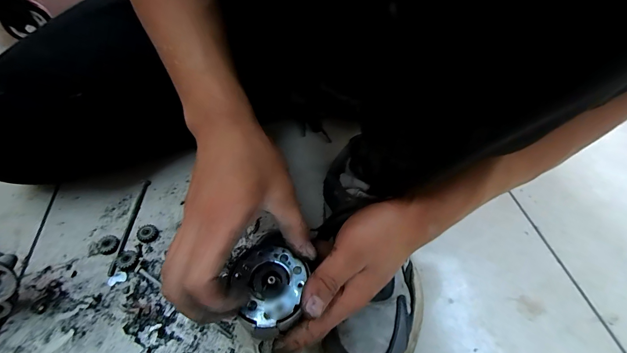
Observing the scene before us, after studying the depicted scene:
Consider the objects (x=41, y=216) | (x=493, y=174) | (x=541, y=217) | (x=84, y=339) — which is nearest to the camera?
(x=493, y=174)

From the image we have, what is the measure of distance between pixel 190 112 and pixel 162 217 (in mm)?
196

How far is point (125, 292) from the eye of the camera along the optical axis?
32.7 centimetres

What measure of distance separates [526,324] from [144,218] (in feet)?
1.481

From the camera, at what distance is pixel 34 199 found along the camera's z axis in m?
0.384

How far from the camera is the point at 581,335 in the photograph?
344 millimetres

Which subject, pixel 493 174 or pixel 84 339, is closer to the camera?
pixel 493 174

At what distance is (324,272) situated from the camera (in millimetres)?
227

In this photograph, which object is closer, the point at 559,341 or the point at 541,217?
the point at 559,341

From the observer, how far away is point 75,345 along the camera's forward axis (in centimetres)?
29.3

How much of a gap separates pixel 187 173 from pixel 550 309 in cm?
47.0

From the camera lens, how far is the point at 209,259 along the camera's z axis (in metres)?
0.192

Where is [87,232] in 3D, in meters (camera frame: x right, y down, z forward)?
(-0.259, 0.064, 0.365)

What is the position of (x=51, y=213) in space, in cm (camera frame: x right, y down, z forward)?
(-30.8, 4.3, 37.5)

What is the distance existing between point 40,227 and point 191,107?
27.3 cm

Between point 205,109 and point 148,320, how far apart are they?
22.0 cm

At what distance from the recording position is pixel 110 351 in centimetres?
29.3

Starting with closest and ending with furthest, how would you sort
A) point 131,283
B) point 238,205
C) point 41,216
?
point 238,205, point 131,283, point 41,216

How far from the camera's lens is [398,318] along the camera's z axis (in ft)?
0.959

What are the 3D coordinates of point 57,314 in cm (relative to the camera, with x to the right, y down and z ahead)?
(-24.6, 13.2, 30.8)

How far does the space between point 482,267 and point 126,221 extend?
1.413 ft

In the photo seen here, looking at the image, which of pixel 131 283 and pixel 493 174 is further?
pixel 131 283

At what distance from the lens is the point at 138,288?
1.086 feet
